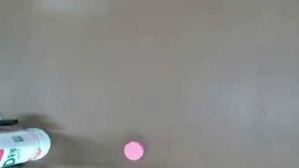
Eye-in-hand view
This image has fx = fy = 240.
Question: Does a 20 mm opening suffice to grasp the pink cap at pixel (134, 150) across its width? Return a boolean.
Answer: False

